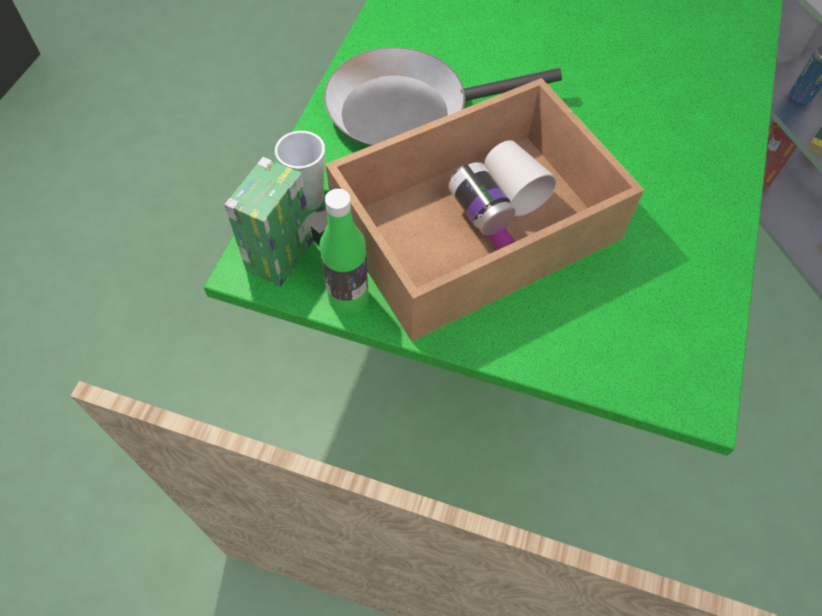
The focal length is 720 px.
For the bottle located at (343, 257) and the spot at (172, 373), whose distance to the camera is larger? The spot at (172, 373).
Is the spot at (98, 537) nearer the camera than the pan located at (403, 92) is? No.
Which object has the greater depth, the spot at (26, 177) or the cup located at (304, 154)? The spot at (26, 177).
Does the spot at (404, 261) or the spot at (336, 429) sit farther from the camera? The spot at (336, 429).
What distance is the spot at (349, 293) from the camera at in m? Approx. 1.00m.
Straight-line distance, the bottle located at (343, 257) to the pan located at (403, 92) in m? Approx. 0.48m.
